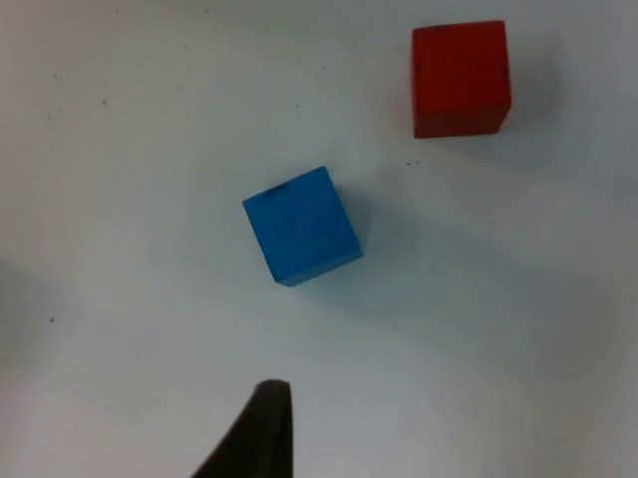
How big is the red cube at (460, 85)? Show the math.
True size ≈ 6.3 cm
Edge pixels: (458, 24), (463, 135)
Apparent size = √((463 − 458)² + (135 − 24)²) = 111 px
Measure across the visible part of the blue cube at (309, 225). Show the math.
True size ≈ 5.0 cm
Edge pixels: (260, 247), (344, 210)
Apparent size = √((344 − 260)² + (247 − 210)²) = 92 px
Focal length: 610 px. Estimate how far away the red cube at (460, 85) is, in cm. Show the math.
Depth = focal length × true size ÷ apparent size = 610 × 6.3 ÷ 111 = 34.6 cm
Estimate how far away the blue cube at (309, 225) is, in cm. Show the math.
Depth = focal length × true size ÷ apparent size = 610 × 5.0 ÷ 92 = 33.2 cm
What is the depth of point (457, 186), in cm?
37.3
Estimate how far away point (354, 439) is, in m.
0.358
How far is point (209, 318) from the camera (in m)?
0.380
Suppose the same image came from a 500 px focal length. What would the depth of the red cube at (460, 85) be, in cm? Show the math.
Depth = focal length × true size ÷ apparent size = 500 × 6.3 ÷ 111 = 28.4 cm
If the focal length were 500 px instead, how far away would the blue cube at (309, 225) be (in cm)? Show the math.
Depth = focal length × true size ÷ apparent size = 500 × 5.0 ÷ 92 = 27.2 cm
